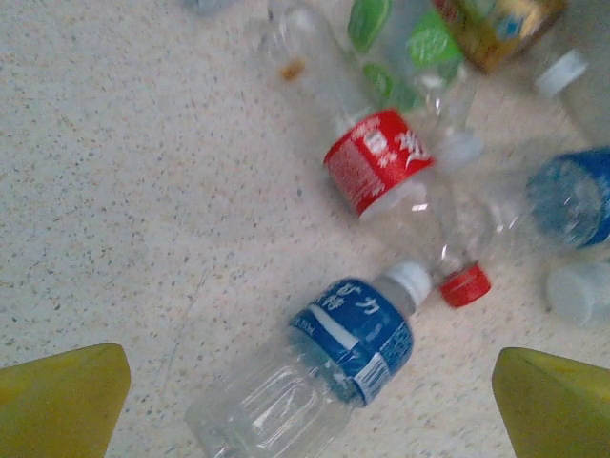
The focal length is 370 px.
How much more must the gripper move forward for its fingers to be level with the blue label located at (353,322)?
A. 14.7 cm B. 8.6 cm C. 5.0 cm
B
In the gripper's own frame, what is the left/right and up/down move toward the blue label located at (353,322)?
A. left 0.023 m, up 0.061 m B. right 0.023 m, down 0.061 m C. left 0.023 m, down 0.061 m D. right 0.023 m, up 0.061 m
B
